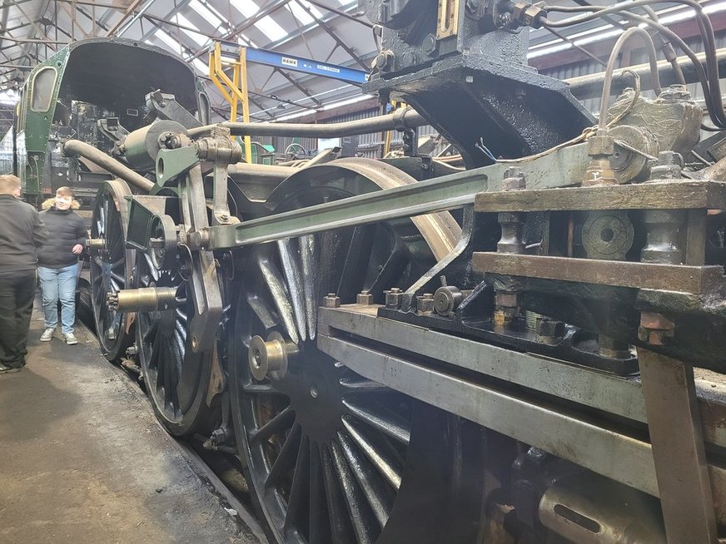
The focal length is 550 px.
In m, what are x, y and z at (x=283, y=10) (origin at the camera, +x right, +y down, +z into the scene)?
(-1.73, -5.69, 11.93)

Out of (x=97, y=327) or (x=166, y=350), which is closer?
(x=166, y=350)

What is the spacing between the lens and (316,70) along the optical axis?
1038 cm

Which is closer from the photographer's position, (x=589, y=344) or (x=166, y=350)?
(x=589, y=344)

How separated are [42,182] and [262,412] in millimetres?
4085

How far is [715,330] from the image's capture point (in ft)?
2.24

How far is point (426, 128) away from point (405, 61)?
10.5 meters

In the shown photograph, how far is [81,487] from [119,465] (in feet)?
0.73

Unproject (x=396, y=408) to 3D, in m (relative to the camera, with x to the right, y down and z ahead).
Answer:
(0.10, 0.41, 1.64)

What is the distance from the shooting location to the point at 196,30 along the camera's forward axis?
12.2 metres

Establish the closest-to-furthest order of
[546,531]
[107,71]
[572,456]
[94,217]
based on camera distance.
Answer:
[572,456] → [546,531] → [94,217] → [107,71]

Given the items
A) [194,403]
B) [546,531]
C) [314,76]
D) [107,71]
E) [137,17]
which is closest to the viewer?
[546,531]

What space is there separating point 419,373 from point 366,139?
39.7ft

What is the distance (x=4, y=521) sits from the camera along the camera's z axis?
228cm

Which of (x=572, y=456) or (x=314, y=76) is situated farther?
(x=314, y=76)

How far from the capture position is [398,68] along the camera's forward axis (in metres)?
1.42

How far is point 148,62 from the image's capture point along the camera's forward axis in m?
5.33

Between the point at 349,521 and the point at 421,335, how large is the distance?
39.9 inches

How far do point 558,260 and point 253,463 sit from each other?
1.91 meters

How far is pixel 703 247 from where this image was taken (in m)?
0.69

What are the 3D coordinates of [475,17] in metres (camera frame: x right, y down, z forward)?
(0.26, -0.58, 1.25)

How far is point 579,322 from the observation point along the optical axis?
0.87 m

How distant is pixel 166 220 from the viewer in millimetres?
2338
